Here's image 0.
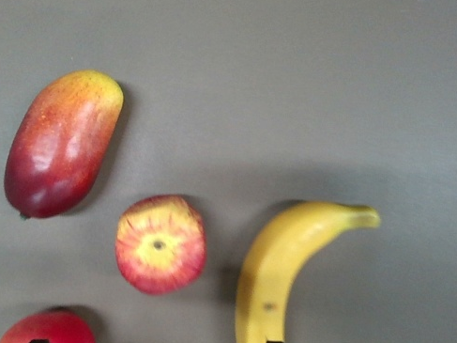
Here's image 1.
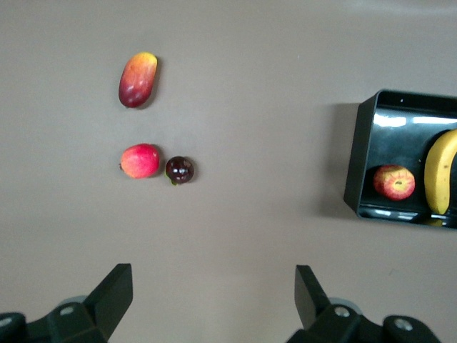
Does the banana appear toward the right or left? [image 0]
Right
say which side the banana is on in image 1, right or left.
Right
